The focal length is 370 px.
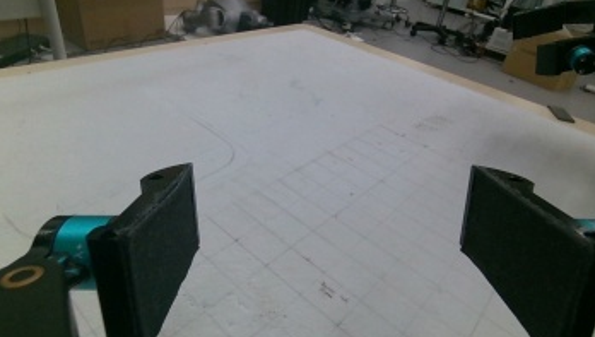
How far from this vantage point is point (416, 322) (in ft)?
0.59

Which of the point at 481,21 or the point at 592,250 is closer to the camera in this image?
the point at 592,250

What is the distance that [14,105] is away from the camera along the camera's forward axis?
0.29 metres

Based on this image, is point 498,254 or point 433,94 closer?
point 498,254

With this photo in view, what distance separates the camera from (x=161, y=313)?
7.8 centimetres

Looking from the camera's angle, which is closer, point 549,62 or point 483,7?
point 549,62

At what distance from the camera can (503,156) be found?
0.34 metres

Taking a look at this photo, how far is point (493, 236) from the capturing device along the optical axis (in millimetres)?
91

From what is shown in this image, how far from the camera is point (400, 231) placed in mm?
232

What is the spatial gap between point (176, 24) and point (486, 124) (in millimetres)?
2604

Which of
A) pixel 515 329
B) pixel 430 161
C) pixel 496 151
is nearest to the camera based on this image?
pixel 515 329

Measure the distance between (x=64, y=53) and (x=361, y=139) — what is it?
189.1cm

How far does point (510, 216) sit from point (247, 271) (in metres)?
0.14

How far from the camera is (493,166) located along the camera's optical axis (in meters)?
0.32

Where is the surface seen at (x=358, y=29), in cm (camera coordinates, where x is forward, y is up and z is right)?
(347.5, 129.6, 56.6)

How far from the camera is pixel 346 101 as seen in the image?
1.273 feet

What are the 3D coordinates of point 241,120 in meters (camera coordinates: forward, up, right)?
(0.323, 0.042, -0.049)

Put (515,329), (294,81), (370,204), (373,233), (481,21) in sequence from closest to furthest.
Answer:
(515,329) → (373,233) → (370,204) → (294,81) → (481,21)

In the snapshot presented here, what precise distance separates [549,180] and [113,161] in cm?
34.2

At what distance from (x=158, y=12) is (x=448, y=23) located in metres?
2.77

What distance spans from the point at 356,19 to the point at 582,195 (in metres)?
3.50

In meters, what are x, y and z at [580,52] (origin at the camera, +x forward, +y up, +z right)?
(0.254, 0.080, 0.194)

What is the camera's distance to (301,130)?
32.2 centimetres
